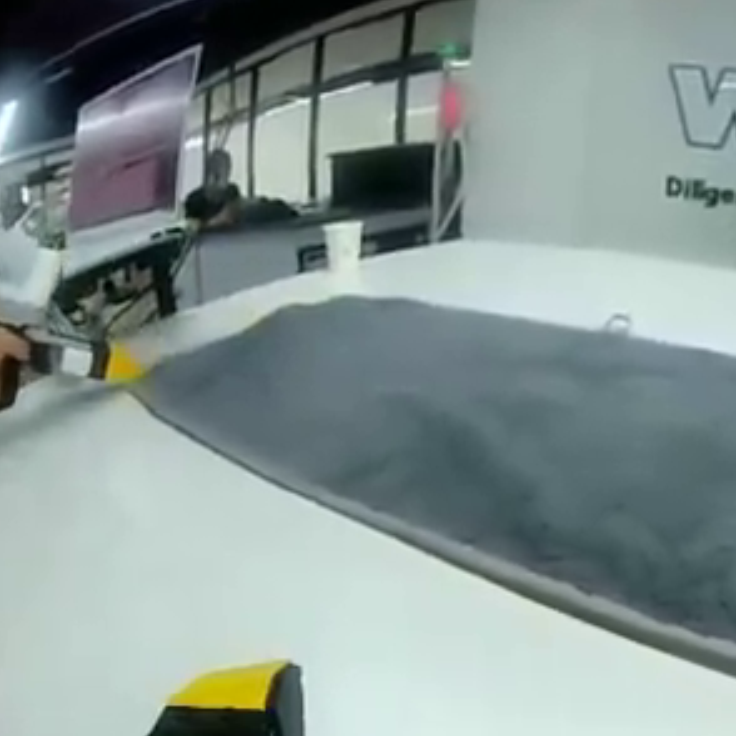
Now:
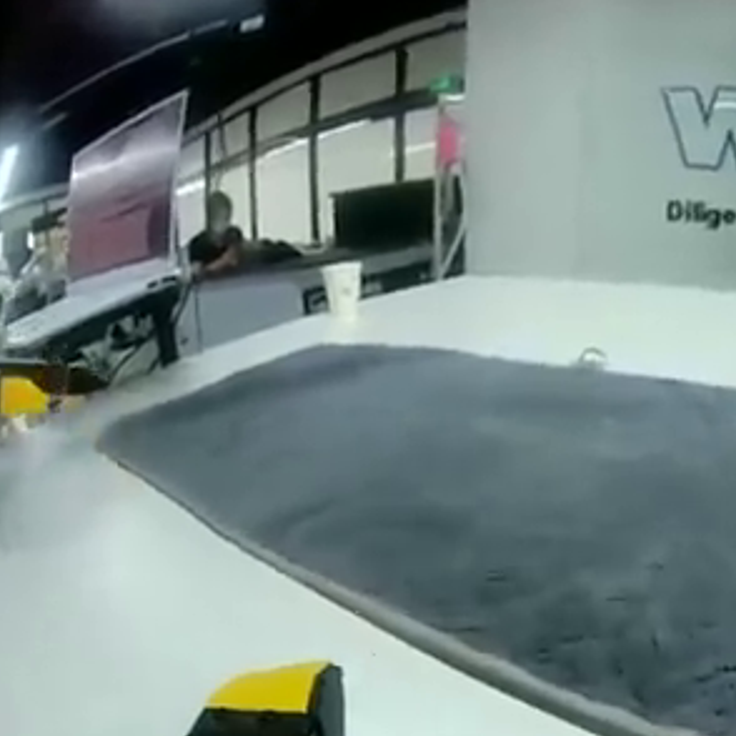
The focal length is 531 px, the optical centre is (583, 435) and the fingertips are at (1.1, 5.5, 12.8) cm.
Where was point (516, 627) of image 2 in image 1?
[563, 567]
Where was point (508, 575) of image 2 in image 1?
[547, 521]
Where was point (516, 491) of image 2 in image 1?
[547, 443]
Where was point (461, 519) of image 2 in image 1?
[498, 467]
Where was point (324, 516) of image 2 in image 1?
[359, 461]
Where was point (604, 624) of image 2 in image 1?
[646, 567]
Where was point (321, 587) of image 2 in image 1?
[372, 520]
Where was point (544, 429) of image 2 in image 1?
[575, 388]
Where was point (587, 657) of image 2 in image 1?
[631, 597]
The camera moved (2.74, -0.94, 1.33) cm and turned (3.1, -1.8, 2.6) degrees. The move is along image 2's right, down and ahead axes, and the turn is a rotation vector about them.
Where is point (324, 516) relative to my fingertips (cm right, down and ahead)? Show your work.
Match in image 1: (359, 461)
Lens distortion: too large to triangulate
Depth by eye ≈ 25.6 cm
Right of the camera ≈ -13.8 cm
Down from the camera ≈ 4.3 cm
From the fingertips = (right, down, depth) − fingertips = (-13.8, 4.3, 25.6) − (1.1, 5.5, 12.8) = (-14.9, -1.2, 12.8) cm
Between the fingers? no
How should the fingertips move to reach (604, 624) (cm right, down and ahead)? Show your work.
Match in image 1: (646, 567)
Lens distortion: small
Without the rotation = (646, 567) rotated by (-3.1, 1.8, -2.6) degrees = (671, 595)
Parallax in x = 671 − 604 = 67 px
Pixels from centre = 671 − 583 = 88 px
Depth = (focal length × move right − pixels from centre × move ahead) / parallax = (531 × 2.74 − 88 × 1.33) / 67 = (1454.94 − 117.04) / 67 = 1337.9 / 67 = 20.0 cm
Right of the camera ≈ 0.8 cm
Down from the camera ≈ 7.4 cm
From the fingertips = (right, down, depth) − fingertips = (0.8, 7.4, 20.0) − (1.1, 5.5, 12.8) = (-0.3, 1.9, 7.2) cm
Between the fingers? no
